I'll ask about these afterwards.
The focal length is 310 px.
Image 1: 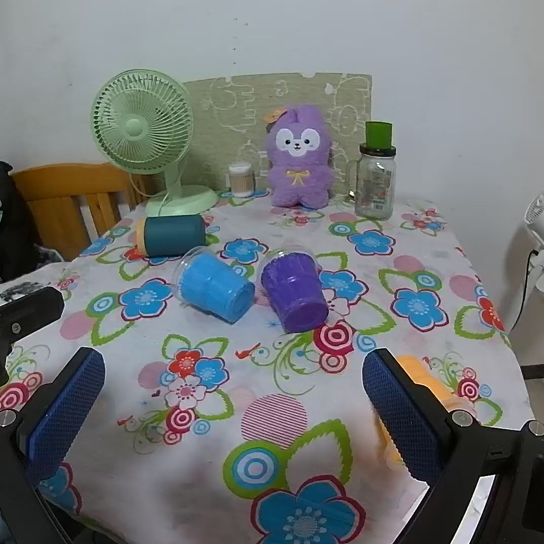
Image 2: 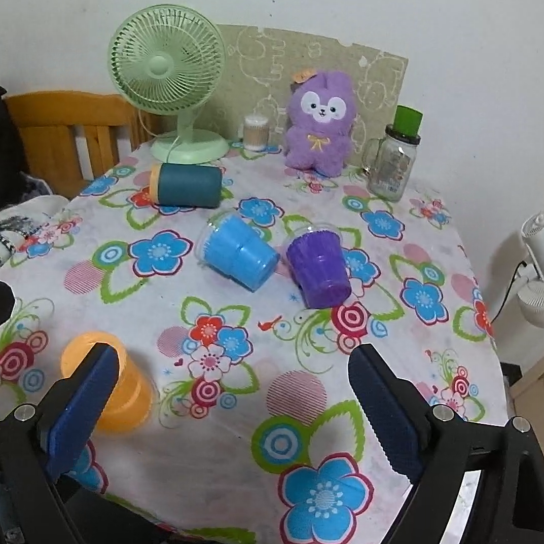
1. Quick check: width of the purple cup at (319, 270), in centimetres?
~6.5cm.
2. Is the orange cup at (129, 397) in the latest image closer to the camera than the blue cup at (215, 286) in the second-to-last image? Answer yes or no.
Yes.
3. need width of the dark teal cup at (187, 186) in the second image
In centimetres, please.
~6.8cm.
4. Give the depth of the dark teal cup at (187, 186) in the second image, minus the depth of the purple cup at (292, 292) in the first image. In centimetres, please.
13.9cm.
